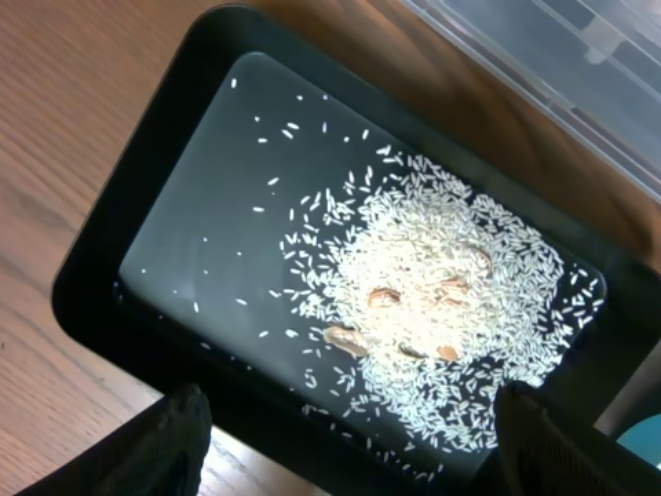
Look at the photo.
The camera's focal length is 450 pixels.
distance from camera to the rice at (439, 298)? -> ~10 inches
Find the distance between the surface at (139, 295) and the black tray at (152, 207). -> ~2 inches
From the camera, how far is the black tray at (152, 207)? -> ~10 inches
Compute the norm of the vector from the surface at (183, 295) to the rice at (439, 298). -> ~6 inches
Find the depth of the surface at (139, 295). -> ~11 inches
